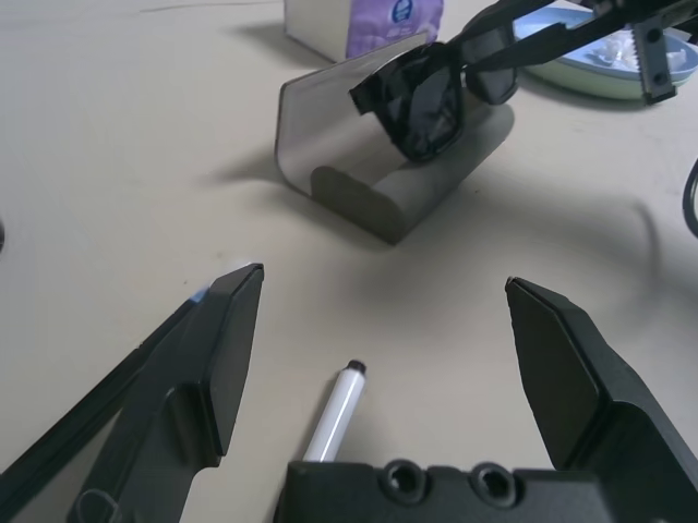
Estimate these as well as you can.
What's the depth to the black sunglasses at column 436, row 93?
220 mm
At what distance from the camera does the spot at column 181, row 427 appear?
79 mm
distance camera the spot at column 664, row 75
200 mm
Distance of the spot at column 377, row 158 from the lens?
252 mm
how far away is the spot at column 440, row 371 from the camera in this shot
175 mm
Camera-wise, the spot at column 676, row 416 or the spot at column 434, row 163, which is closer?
the spot at column 676, row 416
